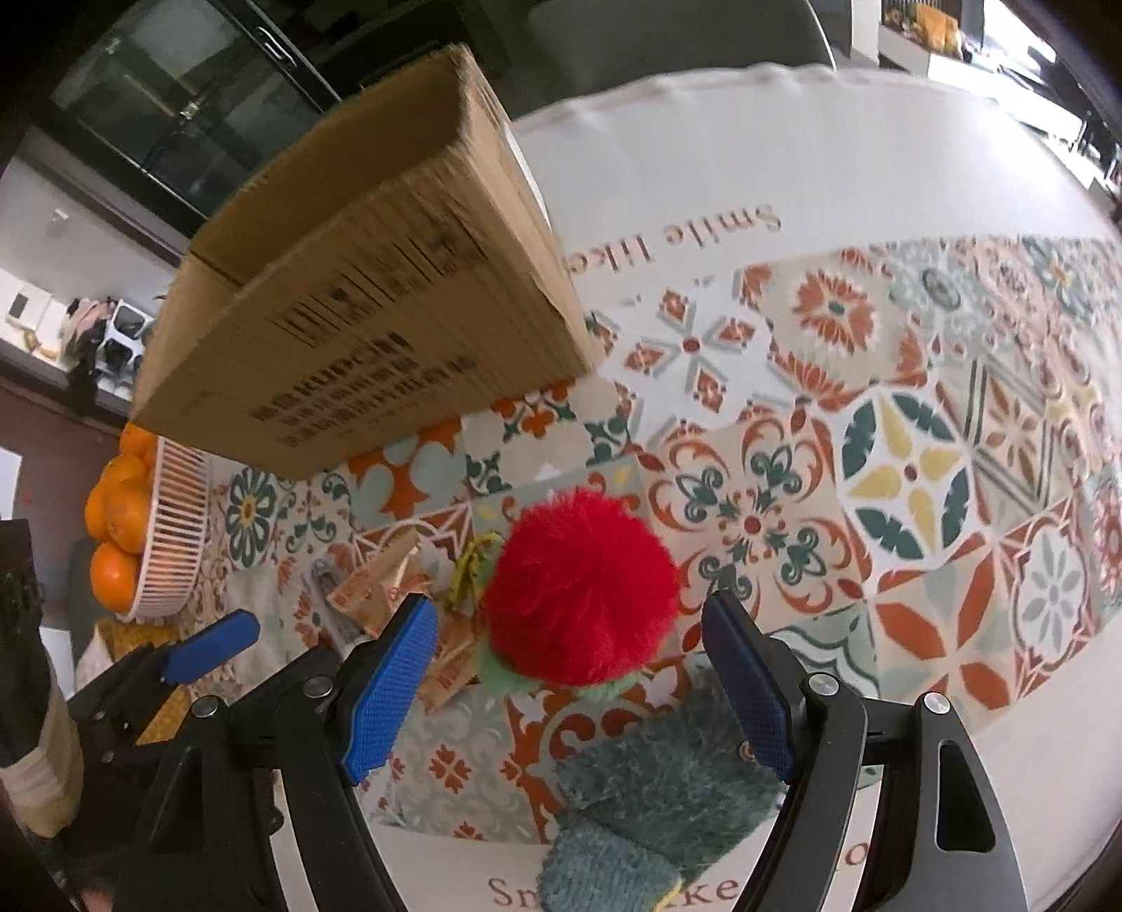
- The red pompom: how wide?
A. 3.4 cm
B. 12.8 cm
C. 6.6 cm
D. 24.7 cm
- C. 6.6 cm
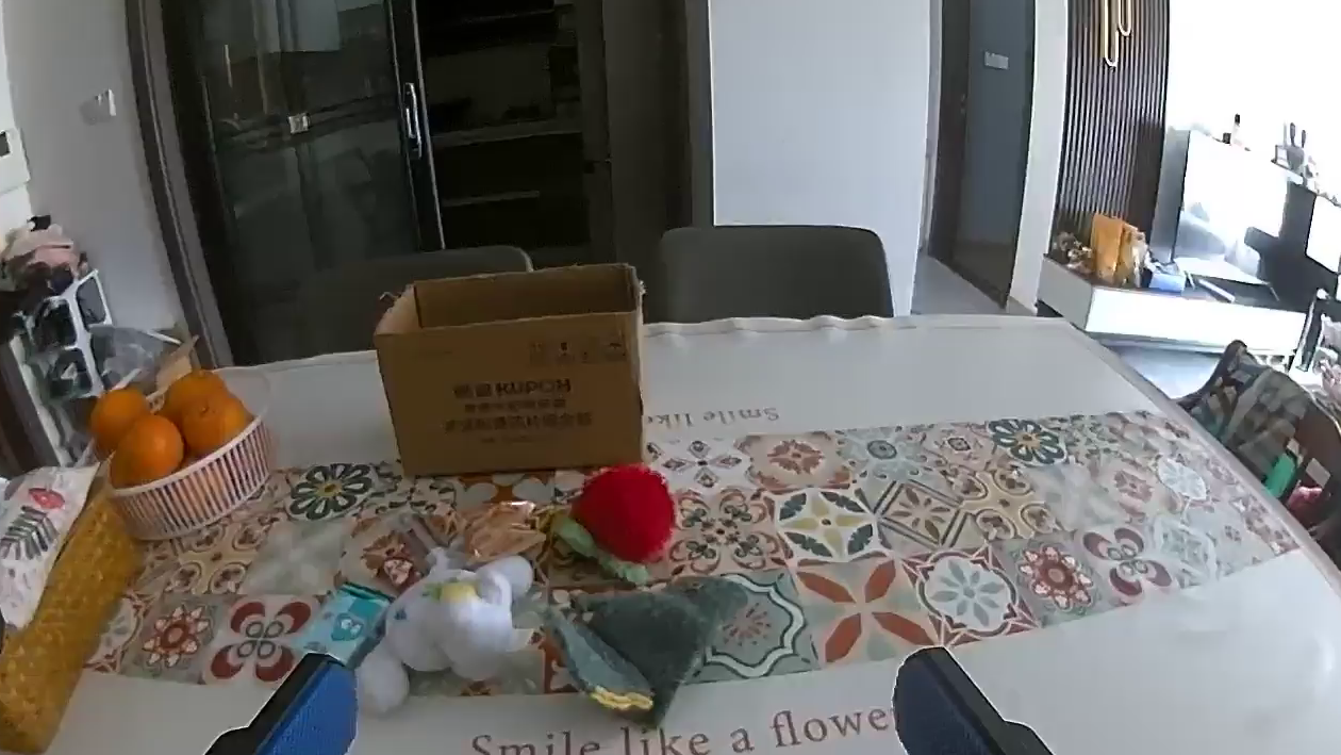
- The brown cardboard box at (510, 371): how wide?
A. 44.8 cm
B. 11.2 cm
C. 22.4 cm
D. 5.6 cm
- C. 22.4 cm
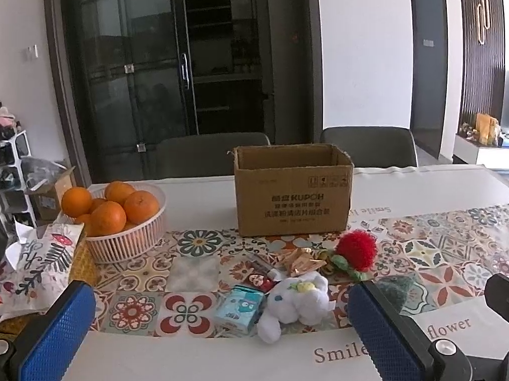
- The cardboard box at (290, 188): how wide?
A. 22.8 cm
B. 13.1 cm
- A. 22.8 cm
